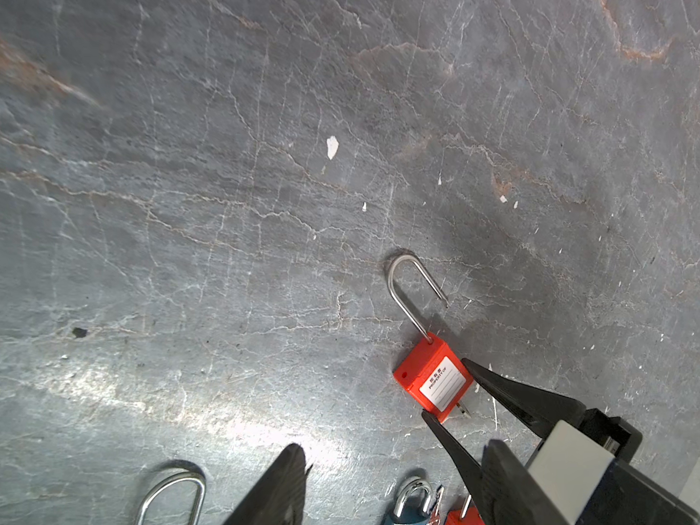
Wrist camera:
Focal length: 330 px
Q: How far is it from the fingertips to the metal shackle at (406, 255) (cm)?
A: About 13 centimeters from the metal shackle at (406, 255).
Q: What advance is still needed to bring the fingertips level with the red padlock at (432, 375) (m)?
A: Still 0.10 meters.
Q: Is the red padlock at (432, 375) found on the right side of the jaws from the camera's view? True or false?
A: True.
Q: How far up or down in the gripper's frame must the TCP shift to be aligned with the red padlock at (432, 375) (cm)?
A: The gripper should go 6 centimeters down.
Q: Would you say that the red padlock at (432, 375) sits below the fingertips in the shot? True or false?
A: False.
